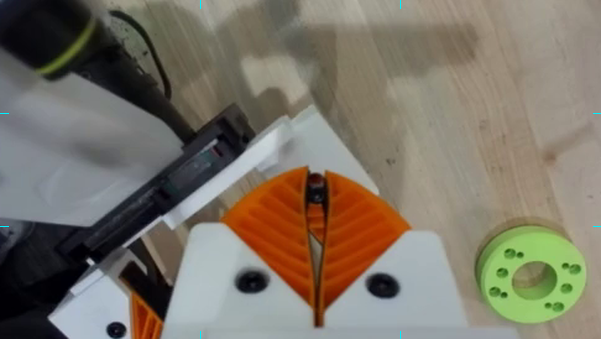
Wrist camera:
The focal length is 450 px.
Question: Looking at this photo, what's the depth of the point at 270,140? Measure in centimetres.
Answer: 19.9 cm

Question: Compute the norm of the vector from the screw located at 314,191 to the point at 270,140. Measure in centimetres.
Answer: 4.0 cm

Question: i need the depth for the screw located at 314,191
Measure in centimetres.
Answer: 17.1 cm

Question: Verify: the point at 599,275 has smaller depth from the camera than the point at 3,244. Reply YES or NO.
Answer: YES

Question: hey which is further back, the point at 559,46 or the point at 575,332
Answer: the point at 575,332

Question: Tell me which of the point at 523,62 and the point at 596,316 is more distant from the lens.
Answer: the point at 596,316

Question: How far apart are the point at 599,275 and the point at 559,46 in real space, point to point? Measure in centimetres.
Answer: 20.9 cm

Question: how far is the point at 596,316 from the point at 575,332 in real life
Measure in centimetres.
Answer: 2.4 cm

